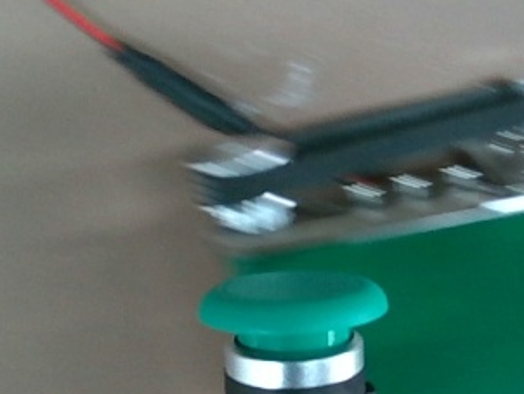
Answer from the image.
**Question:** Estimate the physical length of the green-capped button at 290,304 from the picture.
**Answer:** 0.037 m.

